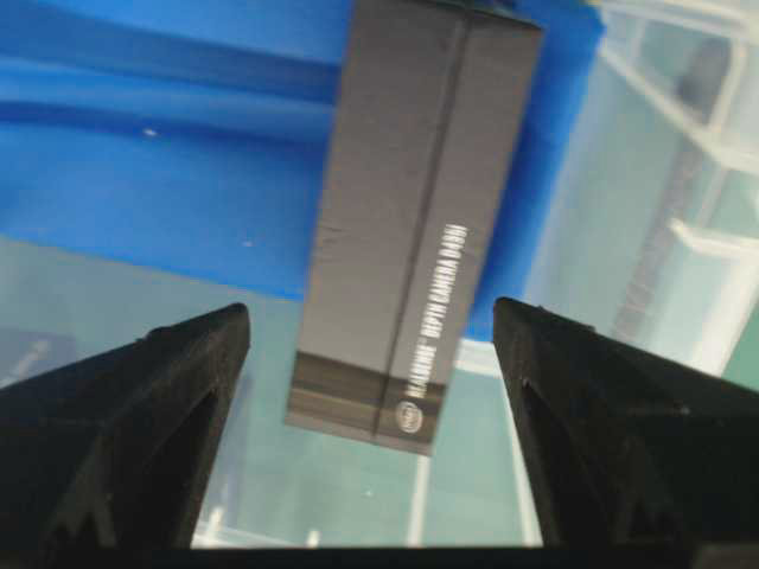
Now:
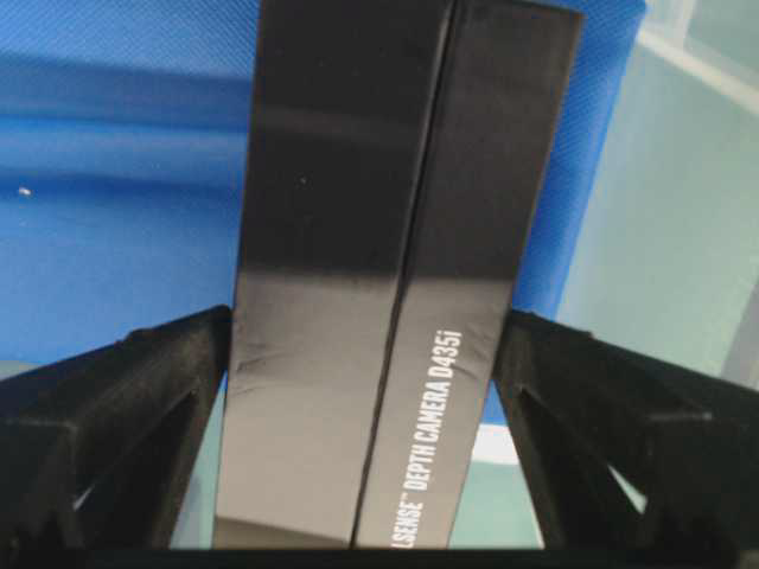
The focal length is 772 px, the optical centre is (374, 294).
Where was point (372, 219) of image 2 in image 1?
[412, 142]
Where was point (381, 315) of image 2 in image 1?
[412, 205]
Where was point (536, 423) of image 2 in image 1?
on the gripper
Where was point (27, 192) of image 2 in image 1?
[153, 133]
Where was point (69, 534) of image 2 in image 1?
on the gripper
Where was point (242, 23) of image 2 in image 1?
[321, 21]
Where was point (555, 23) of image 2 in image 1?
[528, 31]
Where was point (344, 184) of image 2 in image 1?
[397, 119]
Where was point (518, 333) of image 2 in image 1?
on the gripper
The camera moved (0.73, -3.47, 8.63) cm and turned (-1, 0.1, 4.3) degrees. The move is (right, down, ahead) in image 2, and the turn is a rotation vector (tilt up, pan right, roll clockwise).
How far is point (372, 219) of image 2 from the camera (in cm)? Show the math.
In image 1: (412, 142)
Lens distortion: small
Without the rotation = (412, 142) rotated by (1, -0.1, -4.3) degrees = (399, 126)
Shift in y = 126 - 219 = -93 px
Pixels from centre = 126 - 294 = -168 px
Depth = (focal length * move down - pixels from centre * move ahead) / shift = (772 * (-3.47) - (-168) * 8.63) / (-93) = (-2678.84 - (-1449.84)) / (-93) = -1229 / (-93) = 13.2 cm
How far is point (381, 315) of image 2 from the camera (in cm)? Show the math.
In image 1: (412, 205)
Lens distortion: small
Without the rotation = (412, 205) rotated by (1, -0.1, -4.3) degrees = (403, 189)
Shift in y = 189 - 315 = -126 px
Pixels from centre = 189 - 294 = -105 px
Depth = (focal length * move down - pixels from centre * move ahead) / shift = (772 * (-3.47) - (-105) * 8.63) / (-126) = (-2678.84 - (-906.15)) / (-126) = -1772.69 / (-126) = 14.1 cm
